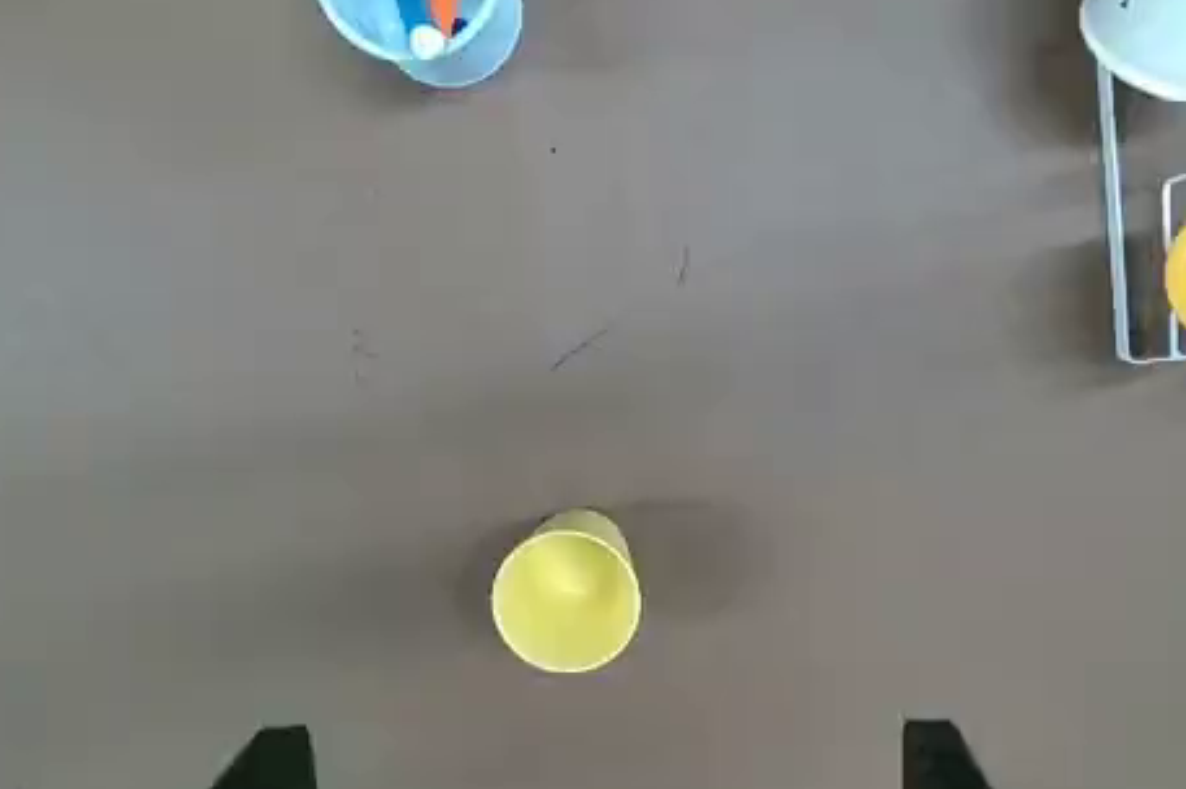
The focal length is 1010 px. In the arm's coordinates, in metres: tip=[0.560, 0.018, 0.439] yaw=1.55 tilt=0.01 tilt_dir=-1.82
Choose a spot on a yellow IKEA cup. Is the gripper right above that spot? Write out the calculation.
Yellow IKEA cup: at (569, 590)
Where the gripper would land: (671, 386)
Offset right in the image ~ -0.060 m
Offset up in the image ~ -0.115 m
Image right, in the arm's axes = (cos(yaw), sin(yaw)) = (cos(1.55), sin(1.55)) = (0.021, 1.000)
Image up, in the arm's axes = (-sin(yaw), cos(yaw)) = (-1.000, 0.021)
Move = offset right * image right + offset up * image up = -0.060 * (0.021, 1.000) + (-0.115) * (-1.000, 0.021) = (0.114, -0.062) m
Goal = tip + move = (0.560, 0.018) + (0.114, -0.062) = (0.674, -0.044) m
Length of the move = sqrt(0.114**2 + (-0.062)**2) = 0.130 m
Lined up (within 0.02 m)? 0.130 >= 0.02, so no
